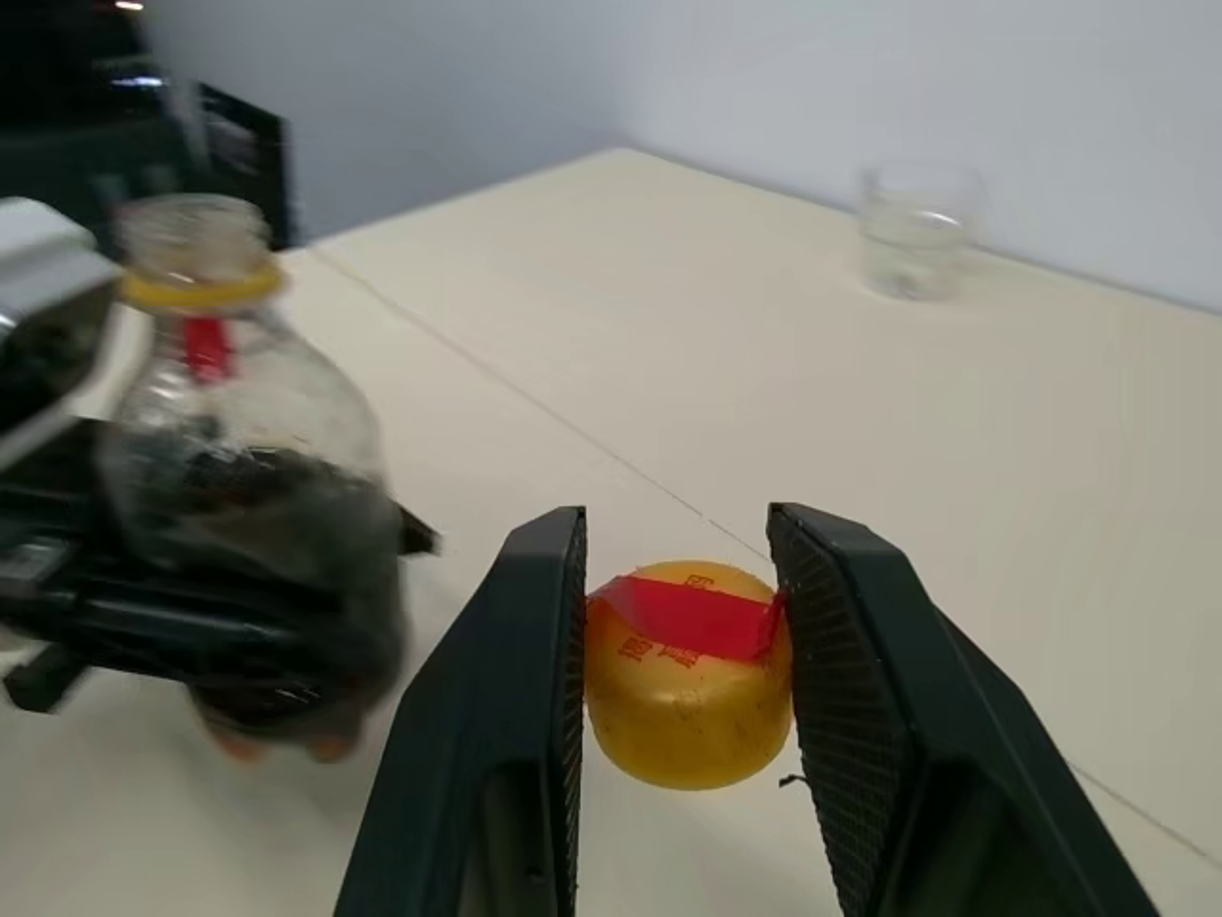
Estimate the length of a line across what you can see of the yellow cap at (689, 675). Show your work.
Actual size ≈ 2.8 cm
Edge pixels: (689, 560), (689, 789)
Apparent size = 789 − 560 = 229 px
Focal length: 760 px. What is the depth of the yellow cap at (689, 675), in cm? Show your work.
Depth = focal length × actual size ÷ apparent size = 760 × 2.8 ÷ 229 = 9.3 cm
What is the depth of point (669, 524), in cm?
36.2
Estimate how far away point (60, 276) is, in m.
0.162
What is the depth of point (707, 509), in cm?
37.0
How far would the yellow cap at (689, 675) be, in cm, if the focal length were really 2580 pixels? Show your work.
Depth = focal length × actual size ÷ apparent size = 2580 × 2.8 ÷ 229 = 31.5 cm
